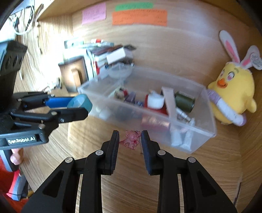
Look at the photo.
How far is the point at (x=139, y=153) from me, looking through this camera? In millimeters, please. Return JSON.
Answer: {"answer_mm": 167}
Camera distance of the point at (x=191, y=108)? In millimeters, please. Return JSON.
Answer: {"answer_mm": 213}
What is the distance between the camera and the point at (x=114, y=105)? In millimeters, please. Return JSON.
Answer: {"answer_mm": 163}
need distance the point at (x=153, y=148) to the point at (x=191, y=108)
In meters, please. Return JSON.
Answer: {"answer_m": 0.187}
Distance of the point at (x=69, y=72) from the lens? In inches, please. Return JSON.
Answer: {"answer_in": 9.8}
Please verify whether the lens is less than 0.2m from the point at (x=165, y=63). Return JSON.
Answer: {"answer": false}
